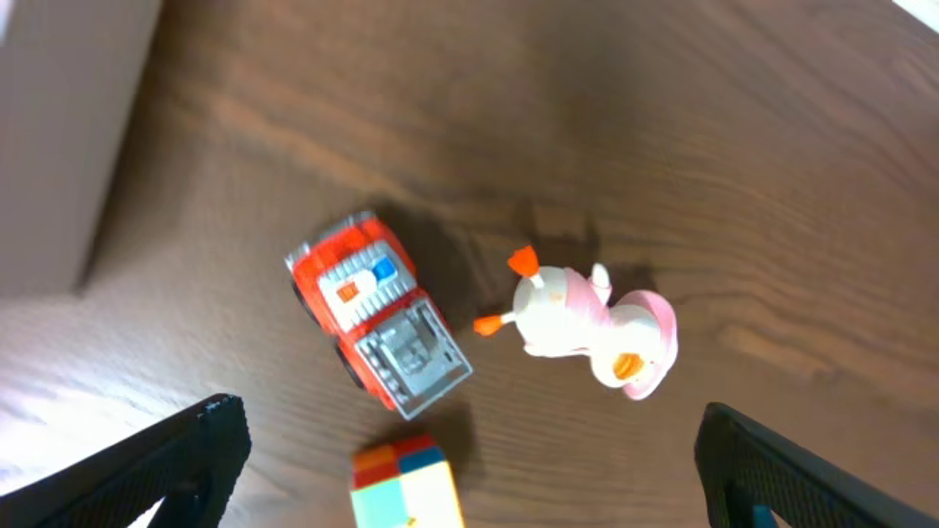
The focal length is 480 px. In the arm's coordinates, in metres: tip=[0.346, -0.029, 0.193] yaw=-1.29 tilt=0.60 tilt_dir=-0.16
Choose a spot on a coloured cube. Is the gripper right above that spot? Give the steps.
Coloured cube: at (408, 484)
Spot straight below the gripper: (389, 368)
Gap right in the picture ≈ 0.015 m
Gap up in the picture ≈ -0.063 m
Picture right, in the arm's axes = (cos(yaw), sin(yaw)) = (cos(-1.29), sin(-1.29)) = (0.277, -0.961)
Picture up, in the arm's axes = (-sin(yaw), cos(yaw)) = (0.961, 0.277)
Move = gap right · picture right + gap up · picture up = 0.015 · (0.277, -0.961) + (-0.063) · (0.961, 0.277) = (-0.056, -0.032) m
Goal = tip + move = (0.346, -0.029) + (-0.056, -0.032) = (0.290, -0.061) m
Distance to move = √((-0.056)² + (-0.032)²) = 0.064 m
Lined up (within 0.02 m)? 0.064 ≥ 0.02, so no
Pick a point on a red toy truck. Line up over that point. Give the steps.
Red toy truck: at (374, 308)
Spot straight below the gripper: (389, 368)
Gap right in the picture ≈ -0.006 m
Gap up in the picture ≈ 0.027 m
Picture right, in the arm's axes = (cos(yaw), sin(yaw)) = (cos(-1.29), sin(-1.29)) = (0.277, -0.961)
Picture up, in the arm's axes = (-sin(yaw), cos(yaw)) = (0.961, 0.277)
Move = gap right · picture right + gap up · picture up = -0.006 · (0.277, -0.961) + 0.027 · (0.961, 0.277) = (0.024, 0.013) m
Goal = tip + move = (0.346, -0.029) + (0.024, 0.013) = (0.370, -0.016) m
Distance to move = √(0.024² + 0.013²) = 0.027 m
Lined up to begin with (within 0.02 m)? 0.027 ≥ 0.02, so no
